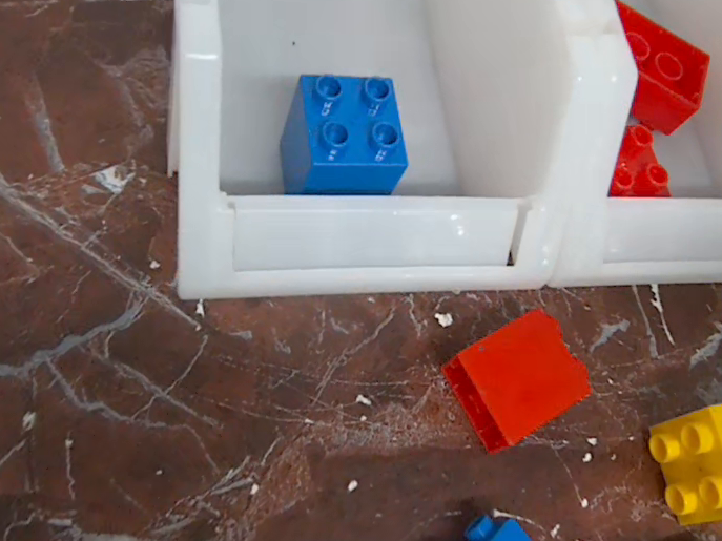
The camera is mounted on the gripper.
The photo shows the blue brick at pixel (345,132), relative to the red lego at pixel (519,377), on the left.
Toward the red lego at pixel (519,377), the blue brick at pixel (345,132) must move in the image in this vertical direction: down.
